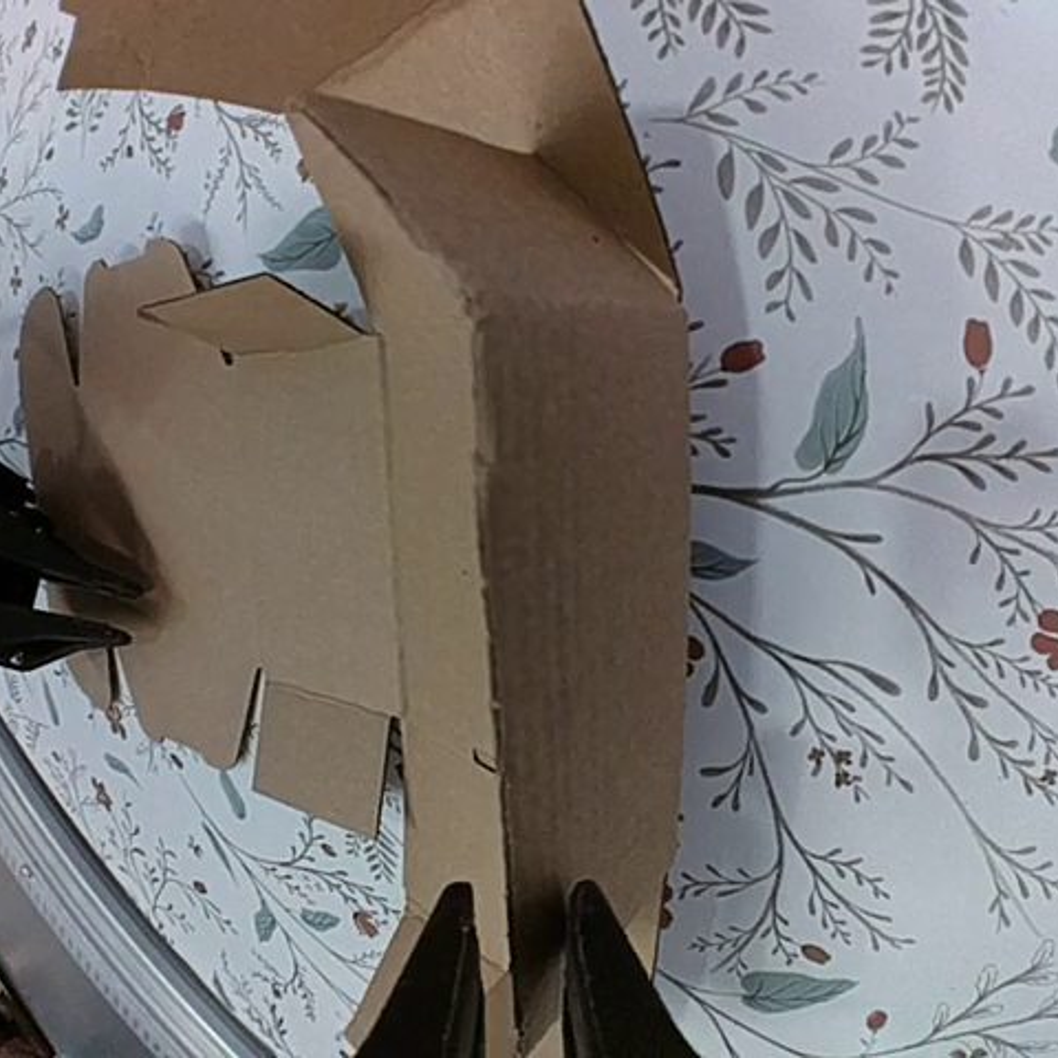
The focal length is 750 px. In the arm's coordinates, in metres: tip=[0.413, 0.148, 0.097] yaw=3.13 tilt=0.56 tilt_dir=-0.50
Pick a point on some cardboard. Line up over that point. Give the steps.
Cardboard: pixel (391, 538)
Going straight down, the gripper lands at: (701, 686)
Offset right in the picture ≈ -0.085 m
Offset up in the picture ≈ 0.029 m
Picture right, in the arm's axes = (cos(yaw), sin(yaw)) = (cos(3.13), sin(3.13)) = (-1.000, 0.012)
Picture up, in the arm's axes = (-sin(yaw), cos(yaw)) = (-0.012, -1.000)
Move = offset right · picture right + offset up · picture up = -0.085 · (-1.000, 0.012) + 0.029 · (-0.012, -1.000) = (0.085, -0.030) m
Goal = tip + move = (0.413, 0.148) + (0.085, -0.030) = (0.498, 0.118) m
Distance to move = √(0.085² + (-0.030)²) = 0.090 m
Lined up already (within 0.02 m)? 0.090 ≥ 0.02, so no
